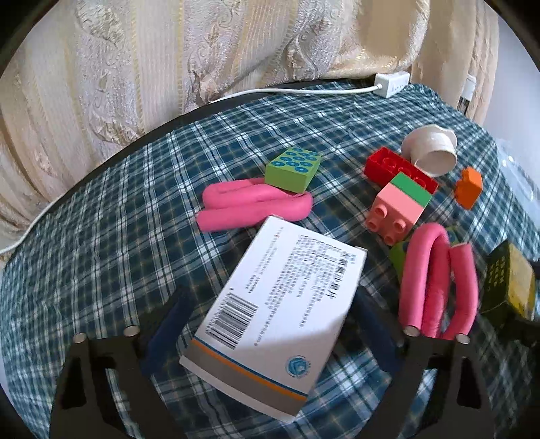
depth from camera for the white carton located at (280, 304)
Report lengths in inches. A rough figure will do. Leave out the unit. 4
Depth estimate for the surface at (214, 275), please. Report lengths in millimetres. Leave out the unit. 132
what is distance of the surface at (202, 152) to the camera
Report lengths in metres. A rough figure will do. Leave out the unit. 0.21
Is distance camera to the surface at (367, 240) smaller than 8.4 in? Yes
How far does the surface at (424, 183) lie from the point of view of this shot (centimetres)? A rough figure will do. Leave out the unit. 14
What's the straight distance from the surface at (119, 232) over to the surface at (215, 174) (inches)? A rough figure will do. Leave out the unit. 4
